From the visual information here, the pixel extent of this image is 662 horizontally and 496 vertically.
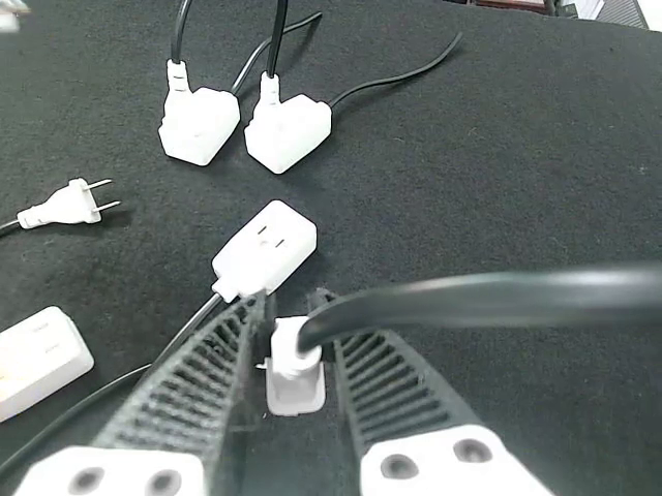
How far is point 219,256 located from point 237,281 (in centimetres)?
1.6

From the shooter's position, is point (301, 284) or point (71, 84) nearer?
point (301, 284)

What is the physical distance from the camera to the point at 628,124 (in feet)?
0.977

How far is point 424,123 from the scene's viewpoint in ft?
0.978

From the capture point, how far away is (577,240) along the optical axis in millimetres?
249

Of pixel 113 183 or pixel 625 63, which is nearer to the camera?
pixel 113 183

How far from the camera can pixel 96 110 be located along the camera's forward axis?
303mm

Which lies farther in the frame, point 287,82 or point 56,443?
point 287,82

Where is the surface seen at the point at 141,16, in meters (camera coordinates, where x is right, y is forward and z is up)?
(-0.141, 0.361, 0.172)

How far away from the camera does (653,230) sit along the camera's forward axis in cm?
25.3

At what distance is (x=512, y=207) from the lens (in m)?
0.262

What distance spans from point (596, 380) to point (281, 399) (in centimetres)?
16.2

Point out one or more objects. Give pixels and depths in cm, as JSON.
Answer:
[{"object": "white two-prong plug", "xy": [294, 374], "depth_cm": 11.1}, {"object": "white outlet socket", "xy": [267, 246], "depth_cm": 22.4}]

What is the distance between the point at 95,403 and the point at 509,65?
32.4cm

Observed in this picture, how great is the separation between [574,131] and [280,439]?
0.250 metres

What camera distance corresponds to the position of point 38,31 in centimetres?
35.0

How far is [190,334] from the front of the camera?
0.715ft

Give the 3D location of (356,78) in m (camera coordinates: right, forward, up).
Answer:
(0.022, 0.323, 0.112)
